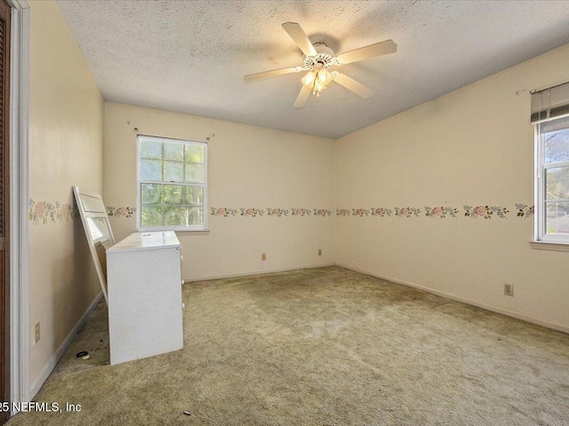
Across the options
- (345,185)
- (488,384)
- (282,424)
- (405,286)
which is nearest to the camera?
(282,424)

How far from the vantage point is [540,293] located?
7.30 ft

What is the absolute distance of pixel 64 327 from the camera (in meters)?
1.90

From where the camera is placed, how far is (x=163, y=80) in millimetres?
2736

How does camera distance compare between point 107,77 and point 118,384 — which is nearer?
point 118,384

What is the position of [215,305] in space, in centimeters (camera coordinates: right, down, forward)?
(-74, 100, 280)

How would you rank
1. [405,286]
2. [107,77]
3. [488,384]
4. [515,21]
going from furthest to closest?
[405,286] > [107,77] > [515,21] > [488,384]

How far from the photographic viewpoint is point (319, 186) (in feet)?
15.6

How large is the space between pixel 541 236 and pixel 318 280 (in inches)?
98.7

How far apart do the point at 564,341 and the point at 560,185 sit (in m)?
1.30

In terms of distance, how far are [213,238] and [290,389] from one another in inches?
107

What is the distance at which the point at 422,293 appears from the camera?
124 inches

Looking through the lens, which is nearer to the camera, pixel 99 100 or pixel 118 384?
pixel 118 384

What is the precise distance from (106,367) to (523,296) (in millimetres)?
3458

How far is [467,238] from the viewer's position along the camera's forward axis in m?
2.77

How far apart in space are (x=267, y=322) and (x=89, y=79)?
9.54 feet

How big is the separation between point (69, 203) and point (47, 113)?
738 millimetres

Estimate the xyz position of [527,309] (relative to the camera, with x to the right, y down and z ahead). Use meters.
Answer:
(2.25, 0.89, 2.31)

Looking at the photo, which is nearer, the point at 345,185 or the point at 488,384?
the point at 488,384

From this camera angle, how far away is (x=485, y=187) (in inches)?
103

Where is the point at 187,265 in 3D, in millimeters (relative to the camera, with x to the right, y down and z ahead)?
(-1380, 751, 3705)

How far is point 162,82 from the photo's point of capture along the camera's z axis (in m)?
2.78

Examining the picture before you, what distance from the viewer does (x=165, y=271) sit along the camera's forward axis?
185cm
